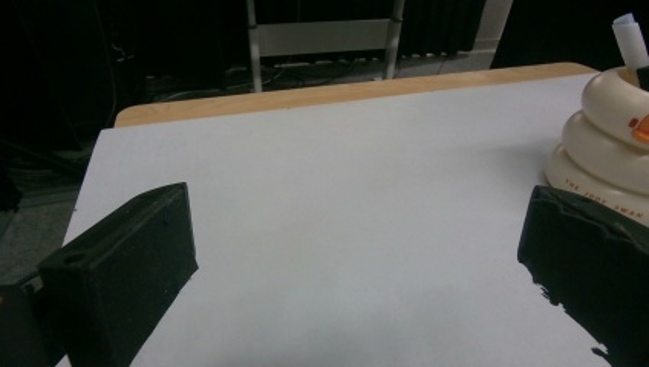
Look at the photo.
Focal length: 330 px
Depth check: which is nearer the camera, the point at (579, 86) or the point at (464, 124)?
the point at (464, 124)

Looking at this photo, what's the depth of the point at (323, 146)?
roughly 13.2 inches

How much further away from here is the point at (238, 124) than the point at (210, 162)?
roughly 2.3 inches

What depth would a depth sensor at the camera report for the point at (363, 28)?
roughly 66.1 inches

